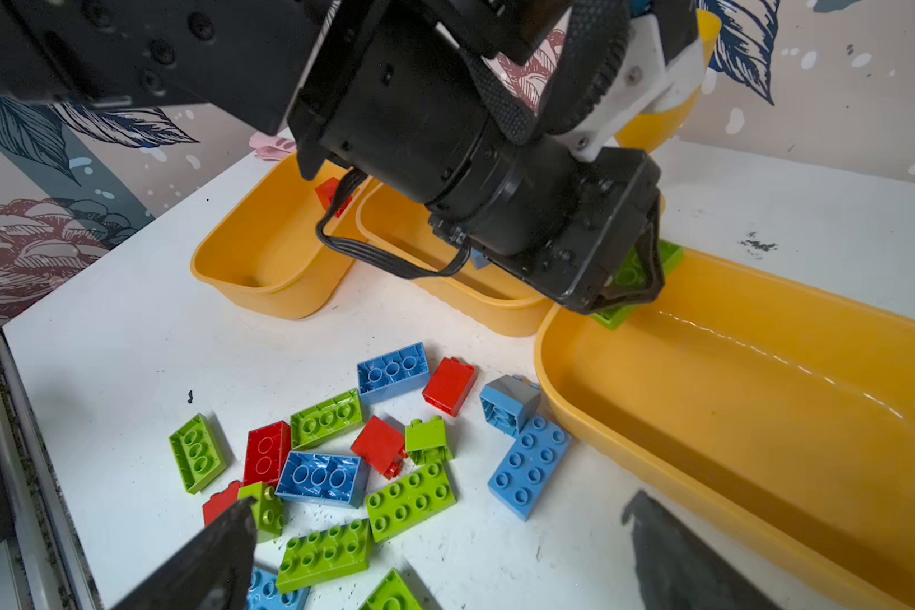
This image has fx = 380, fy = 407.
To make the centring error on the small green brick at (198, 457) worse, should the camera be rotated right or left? right
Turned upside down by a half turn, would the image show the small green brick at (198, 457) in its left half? no
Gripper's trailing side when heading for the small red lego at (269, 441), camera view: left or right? right
